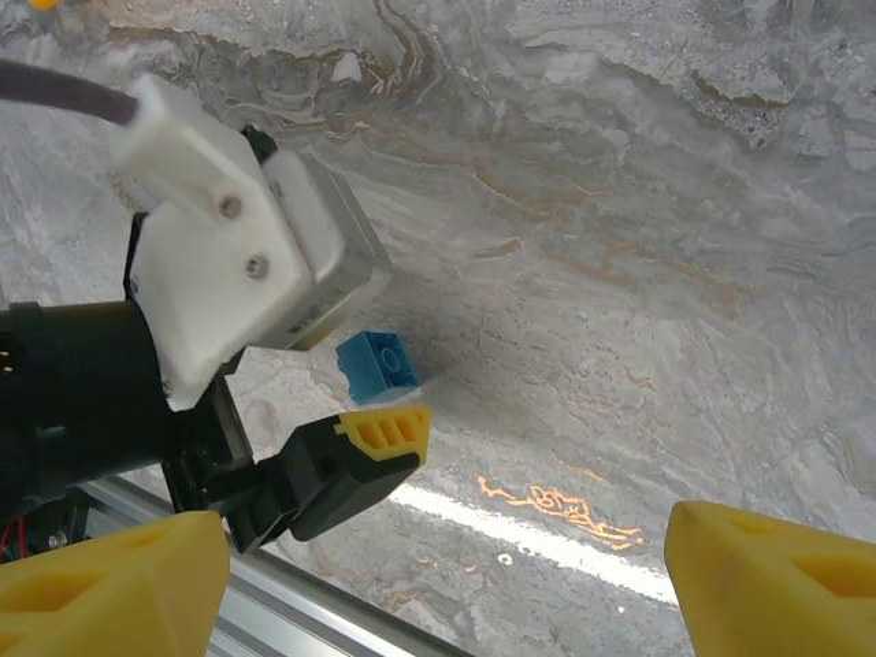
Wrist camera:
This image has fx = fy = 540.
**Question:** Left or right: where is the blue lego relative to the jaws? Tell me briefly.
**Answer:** Hmm, left.

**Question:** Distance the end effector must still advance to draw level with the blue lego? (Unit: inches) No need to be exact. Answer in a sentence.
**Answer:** I'd say 6 inches.

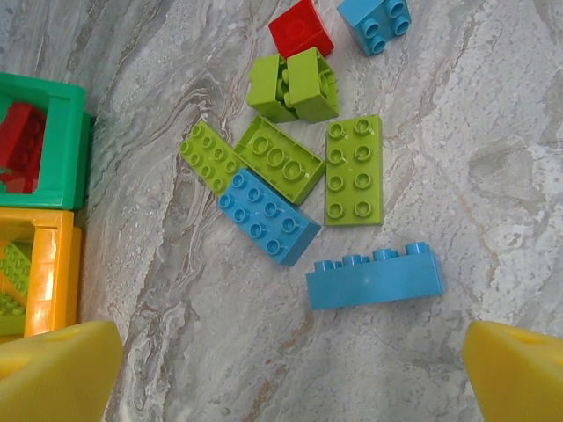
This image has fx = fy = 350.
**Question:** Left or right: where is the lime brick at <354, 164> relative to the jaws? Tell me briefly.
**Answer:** Hmm, right.

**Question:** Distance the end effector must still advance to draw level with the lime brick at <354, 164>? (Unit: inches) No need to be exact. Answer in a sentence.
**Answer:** I'd say 5 inches.

